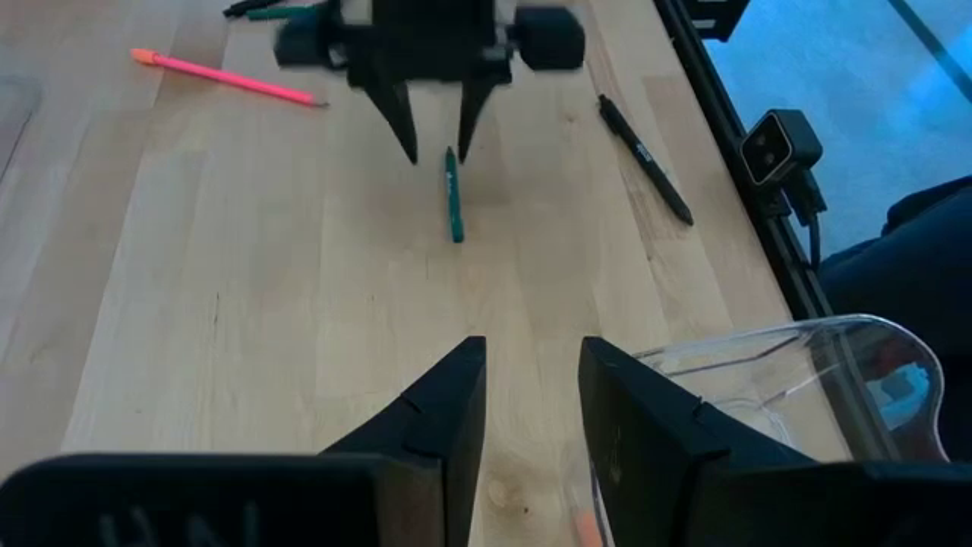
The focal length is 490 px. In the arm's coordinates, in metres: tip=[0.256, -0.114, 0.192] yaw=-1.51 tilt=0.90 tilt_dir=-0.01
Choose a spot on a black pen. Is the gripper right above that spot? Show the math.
Black pen: pixel (612, 116)
Where the gripper would land: (480, 494)
Gap right in the picture ≈ 0.112 m
Gap up in the picture ≈ 0.302 m
Picture right, in the arm's axes = (cos(yaw), sin(yaw)) = (cos(-1.51), sin(-1.51)) = (0.061, -0.998)
Picture up, in the arm's axes = (-sin(yaw), cos(yaw)) = (0.998, 0.061)
Move = gap right · picture right + gap up · picture up = 0.112 · (0.061, -0.998) + 0.302 · (0.998, 0.061) = (0.308, -0.093) m
Target = tip + move = (0.256, -0.114) + (0.308, -0.093) = (0.564, -0.207) m
Distance to move = √(0.308² + (-0.093)²) = 0.322 m
Lined up (within 0.02 m)? 0.322 ≥ 0.02, so no
